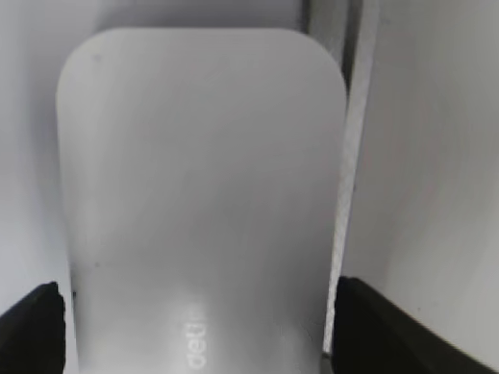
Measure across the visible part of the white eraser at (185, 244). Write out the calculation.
Real size ≈ 6.2 cm
Opposite edges: (70, 244), (332, 244)
Size in pixels = 332 - 70 = 262 px
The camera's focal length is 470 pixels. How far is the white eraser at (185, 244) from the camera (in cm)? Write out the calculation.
Distance from the camera = focal length × real size / size in pixels = 470 × 6.2 / 262 = 11.1 cm
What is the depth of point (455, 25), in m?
0.122
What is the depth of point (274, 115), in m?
0.103
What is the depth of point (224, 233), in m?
0.109
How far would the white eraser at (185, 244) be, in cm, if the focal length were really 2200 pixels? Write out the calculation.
Distance from the camera = focal length × real size / size in pixels = 2200 × 6.2 / 262 = 52.1 cm
